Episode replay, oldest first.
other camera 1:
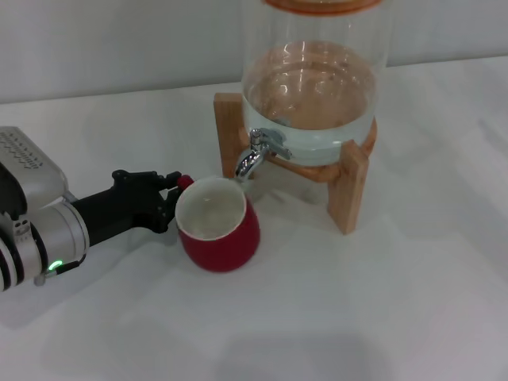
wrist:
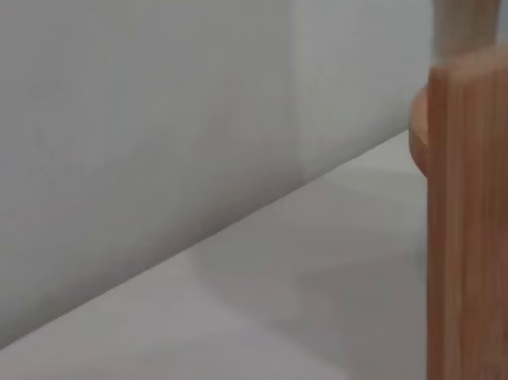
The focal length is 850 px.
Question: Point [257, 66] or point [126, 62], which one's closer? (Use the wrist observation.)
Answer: Point [126, 62].

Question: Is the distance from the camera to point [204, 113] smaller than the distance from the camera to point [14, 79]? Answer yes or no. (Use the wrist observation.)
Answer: No.

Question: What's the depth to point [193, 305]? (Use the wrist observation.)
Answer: 37.3 centimeters.

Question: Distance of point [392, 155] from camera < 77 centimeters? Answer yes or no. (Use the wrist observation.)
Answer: Yes.

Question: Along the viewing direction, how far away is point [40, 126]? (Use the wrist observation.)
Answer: 35.6 centimeters.

